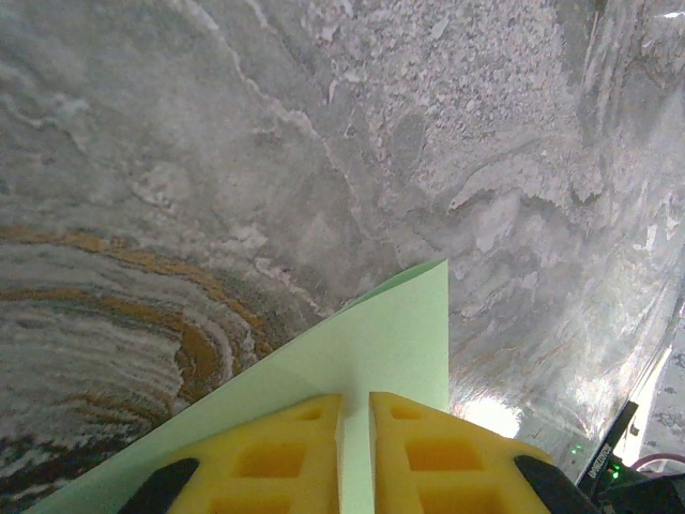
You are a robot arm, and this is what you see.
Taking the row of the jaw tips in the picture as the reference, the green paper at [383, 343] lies above it.
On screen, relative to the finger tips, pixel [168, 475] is lower.
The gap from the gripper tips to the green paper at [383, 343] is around 2 centimeters.
